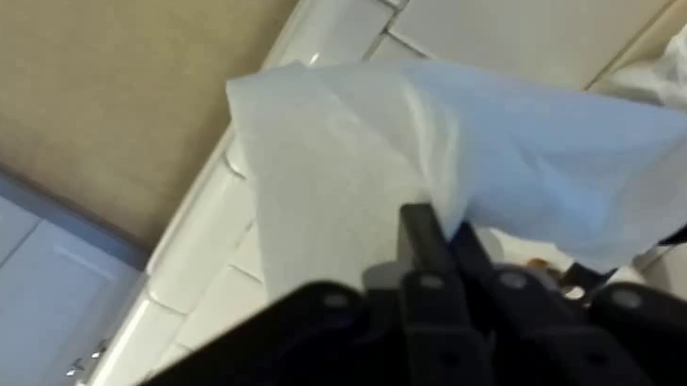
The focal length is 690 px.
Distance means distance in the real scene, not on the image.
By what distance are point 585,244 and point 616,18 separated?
0.747ft

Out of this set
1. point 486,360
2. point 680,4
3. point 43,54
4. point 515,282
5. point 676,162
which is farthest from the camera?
point 43,54

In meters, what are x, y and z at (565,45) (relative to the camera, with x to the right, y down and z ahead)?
(0.120, -0.081, 0.379)

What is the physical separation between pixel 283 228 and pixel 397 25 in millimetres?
234

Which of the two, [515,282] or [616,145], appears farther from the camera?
[616,145]

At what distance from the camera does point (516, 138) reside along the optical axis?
0.17m

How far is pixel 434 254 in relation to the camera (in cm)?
14.2

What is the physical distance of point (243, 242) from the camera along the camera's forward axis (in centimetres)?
50.2

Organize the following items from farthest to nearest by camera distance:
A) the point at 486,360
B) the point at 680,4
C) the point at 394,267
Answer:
the point at 680,4 → the point at 394,267 → the point at 486,360

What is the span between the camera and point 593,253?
184mm

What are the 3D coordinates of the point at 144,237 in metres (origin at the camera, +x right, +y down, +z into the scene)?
(-0.535, 0.118, 1.830)

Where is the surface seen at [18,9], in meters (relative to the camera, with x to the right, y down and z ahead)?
(-0.703, -0.397, 1.451)

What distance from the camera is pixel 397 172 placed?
172 mm

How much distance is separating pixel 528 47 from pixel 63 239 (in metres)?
1.65

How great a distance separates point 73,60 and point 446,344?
5.147 ft

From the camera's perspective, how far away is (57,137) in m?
1.65

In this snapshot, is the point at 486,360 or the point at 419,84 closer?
the point at 486,360

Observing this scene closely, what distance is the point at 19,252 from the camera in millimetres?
1677

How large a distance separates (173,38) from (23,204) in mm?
674

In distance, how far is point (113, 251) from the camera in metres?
1.86

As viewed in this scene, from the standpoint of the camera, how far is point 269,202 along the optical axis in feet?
0.60

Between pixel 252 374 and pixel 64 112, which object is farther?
pixel 64 112

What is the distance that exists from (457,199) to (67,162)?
169.7 centimetres
